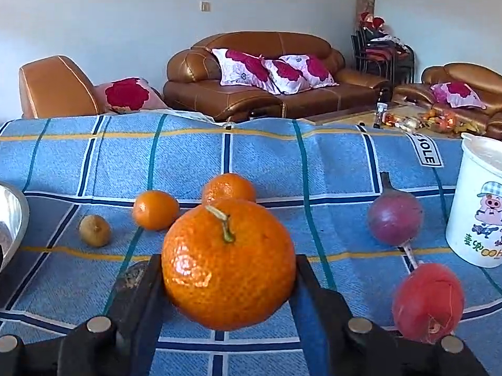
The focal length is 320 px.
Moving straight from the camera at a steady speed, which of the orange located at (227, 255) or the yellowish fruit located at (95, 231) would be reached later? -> the yellowish fruit
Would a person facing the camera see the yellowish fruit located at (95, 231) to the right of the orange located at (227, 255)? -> yes
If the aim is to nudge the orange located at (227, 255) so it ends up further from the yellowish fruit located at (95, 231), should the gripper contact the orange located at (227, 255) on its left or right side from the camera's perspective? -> left
